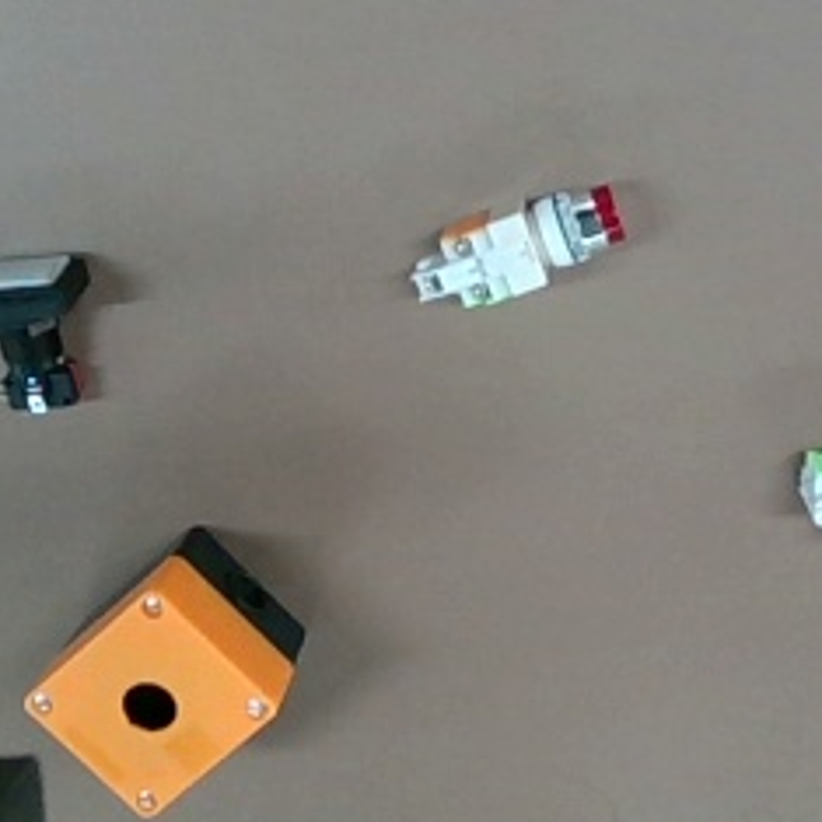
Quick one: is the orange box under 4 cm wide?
no

